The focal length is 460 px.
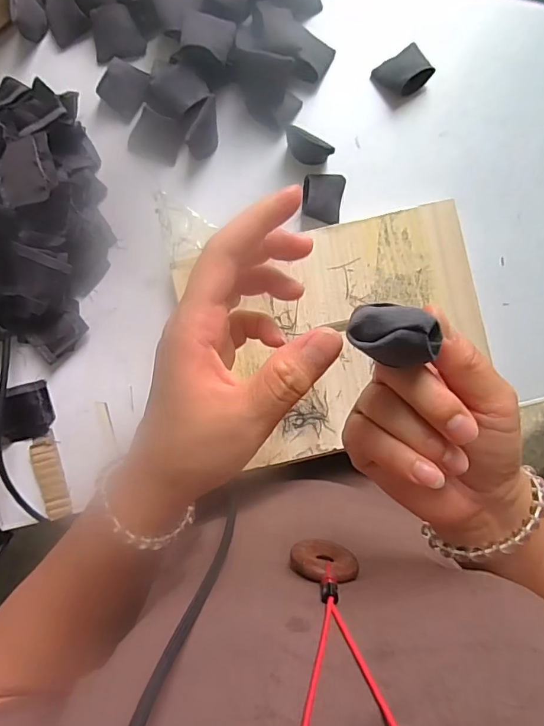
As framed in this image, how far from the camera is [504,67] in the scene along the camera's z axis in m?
0.417

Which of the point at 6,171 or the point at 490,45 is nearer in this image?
the point at 6,171

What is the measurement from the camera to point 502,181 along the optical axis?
0.413 meters

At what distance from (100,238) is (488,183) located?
34.7 cm

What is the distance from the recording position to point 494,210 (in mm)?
414

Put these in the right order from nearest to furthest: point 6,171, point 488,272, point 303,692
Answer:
point 303,692 → point 6,171 → point 488,272

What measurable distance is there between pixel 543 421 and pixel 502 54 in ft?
3.154

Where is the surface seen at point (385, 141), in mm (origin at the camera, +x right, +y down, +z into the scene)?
(102, -200, 419)

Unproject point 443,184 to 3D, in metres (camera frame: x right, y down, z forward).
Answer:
(0.155, -0.160, 0.416)

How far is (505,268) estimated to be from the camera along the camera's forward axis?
16.20 inches

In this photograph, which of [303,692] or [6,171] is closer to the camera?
[303,692]

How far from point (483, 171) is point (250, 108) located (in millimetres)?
215

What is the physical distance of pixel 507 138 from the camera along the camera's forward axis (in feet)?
1.359

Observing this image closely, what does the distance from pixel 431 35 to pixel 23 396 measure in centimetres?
48.7

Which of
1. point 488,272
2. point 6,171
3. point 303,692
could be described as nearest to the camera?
point 303,692

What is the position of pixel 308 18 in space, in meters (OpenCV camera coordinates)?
(0.033, -0.306, 0.417)

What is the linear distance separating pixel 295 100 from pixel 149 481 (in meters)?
0.360

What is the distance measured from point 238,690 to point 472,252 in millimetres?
380

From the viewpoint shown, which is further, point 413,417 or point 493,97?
point 493,97

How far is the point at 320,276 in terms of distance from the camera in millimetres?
394

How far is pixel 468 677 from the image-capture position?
0.185m

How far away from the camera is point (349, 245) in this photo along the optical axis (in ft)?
1.296

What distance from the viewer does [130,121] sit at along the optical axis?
16.61 inches
